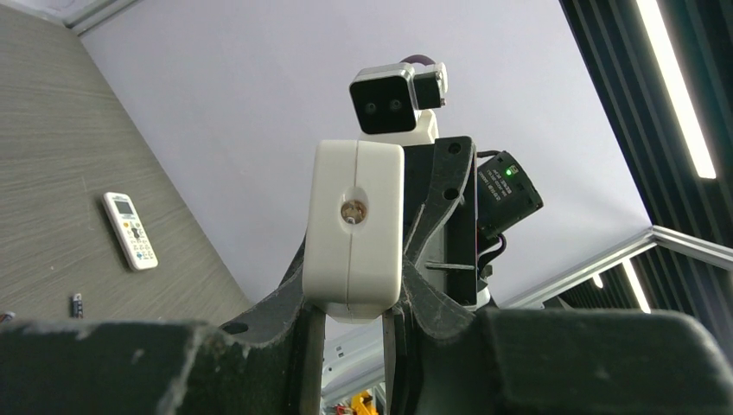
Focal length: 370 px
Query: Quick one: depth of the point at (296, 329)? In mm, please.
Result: ~75 millimeters
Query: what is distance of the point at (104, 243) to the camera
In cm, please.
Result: ~54.4 centimeters
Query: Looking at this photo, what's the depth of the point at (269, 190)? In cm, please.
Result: ~85.6 centimeters
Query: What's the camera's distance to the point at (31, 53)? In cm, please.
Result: ~59.9 centimeters
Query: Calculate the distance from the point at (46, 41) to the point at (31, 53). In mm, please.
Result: ~68 millimeters
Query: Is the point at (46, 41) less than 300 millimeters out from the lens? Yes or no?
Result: no
